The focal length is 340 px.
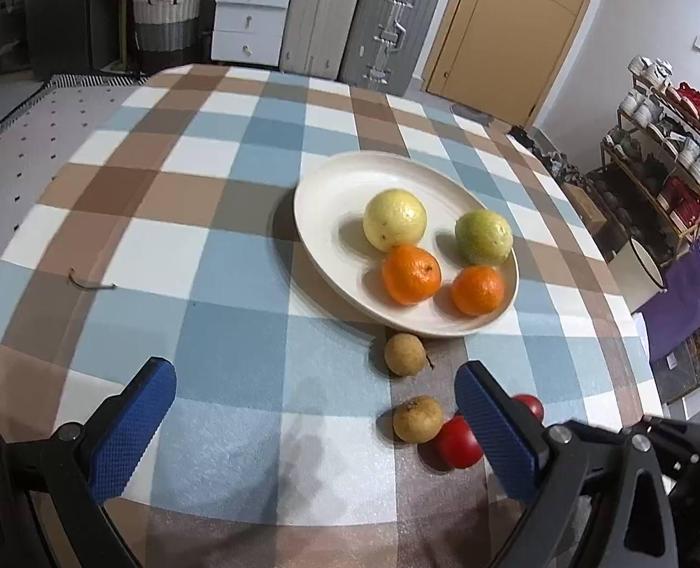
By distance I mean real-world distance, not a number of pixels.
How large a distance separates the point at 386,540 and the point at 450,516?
0.043 m

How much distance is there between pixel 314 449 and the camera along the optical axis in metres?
0.168

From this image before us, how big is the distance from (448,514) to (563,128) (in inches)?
114.84

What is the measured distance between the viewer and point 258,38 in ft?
4.418

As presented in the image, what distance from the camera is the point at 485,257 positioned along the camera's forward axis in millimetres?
261

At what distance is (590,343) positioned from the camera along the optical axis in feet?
0.940

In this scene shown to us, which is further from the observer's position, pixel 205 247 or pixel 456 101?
pixel 456 101

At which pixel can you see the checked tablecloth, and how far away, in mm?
[226,271], 219 mm

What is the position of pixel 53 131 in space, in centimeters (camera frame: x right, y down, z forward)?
(-132.9, -68.3, 95.1)

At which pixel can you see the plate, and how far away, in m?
(324, 195), 0.277 m

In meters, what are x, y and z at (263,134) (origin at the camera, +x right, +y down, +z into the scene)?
(-0.092, -0.164, 0.334)

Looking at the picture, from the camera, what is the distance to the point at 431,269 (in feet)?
0.726

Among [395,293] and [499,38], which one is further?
[499,38]

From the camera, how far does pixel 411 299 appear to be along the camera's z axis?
223 mm

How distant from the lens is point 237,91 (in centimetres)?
39.0

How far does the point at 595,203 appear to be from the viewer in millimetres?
1350

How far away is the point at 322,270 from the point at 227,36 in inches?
70.98

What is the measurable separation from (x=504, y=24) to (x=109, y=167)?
266.6 centimetres

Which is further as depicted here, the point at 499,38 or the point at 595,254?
the point at 499,38

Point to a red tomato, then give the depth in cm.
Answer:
(458, 443), 16.6 cm
